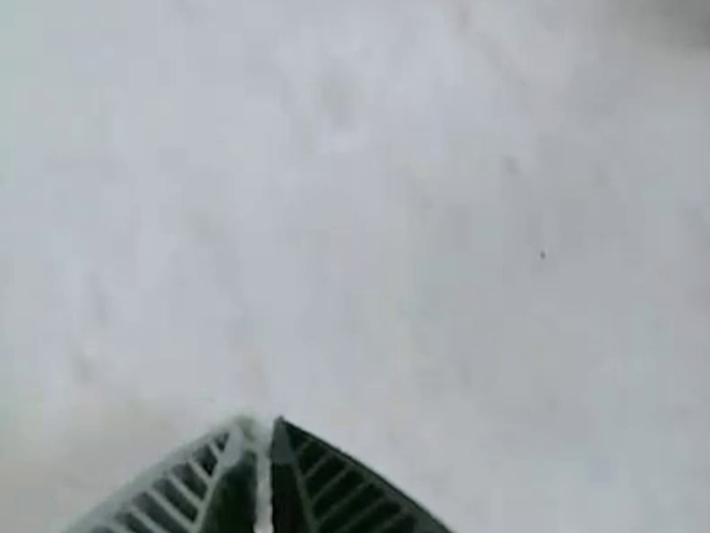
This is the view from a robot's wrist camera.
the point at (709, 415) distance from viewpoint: 149 mm.
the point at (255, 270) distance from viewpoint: 163 mm.
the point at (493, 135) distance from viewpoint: 169 mm.
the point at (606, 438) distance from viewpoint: 149 mm.
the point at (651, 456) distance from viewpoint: 147 mm.
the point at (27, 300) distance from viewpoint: 164 mm.
